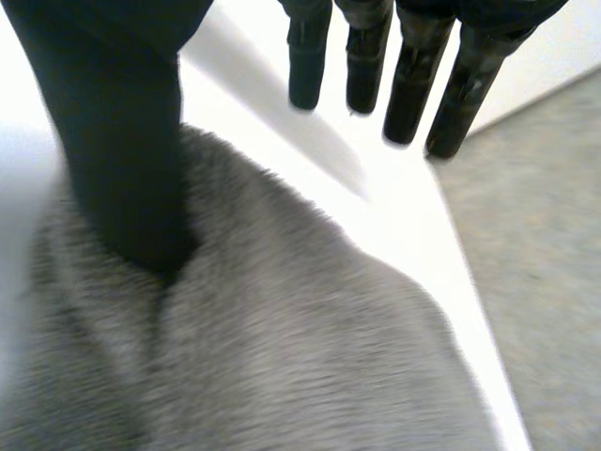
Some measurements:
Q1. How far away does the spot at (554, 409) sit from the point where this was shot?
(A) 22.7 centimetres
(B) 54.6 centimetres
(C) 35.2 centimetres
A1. B

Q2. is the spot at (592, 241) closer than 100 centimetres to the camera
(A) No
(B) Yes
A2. B

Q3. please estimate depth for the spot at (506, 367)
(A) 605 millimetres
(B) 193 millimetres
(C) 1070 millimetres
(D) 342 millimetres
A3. A

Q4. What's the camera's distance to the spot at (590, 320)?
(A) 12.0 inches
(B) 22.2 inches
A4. B

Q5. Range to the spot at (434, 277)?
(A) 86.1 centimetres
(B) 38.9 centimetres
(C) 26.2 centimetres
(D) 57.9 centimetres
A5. D

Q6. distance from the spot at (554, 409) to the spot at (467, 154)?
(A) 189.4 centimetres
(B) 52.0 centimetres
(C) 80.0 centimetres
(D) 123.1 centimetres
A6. B

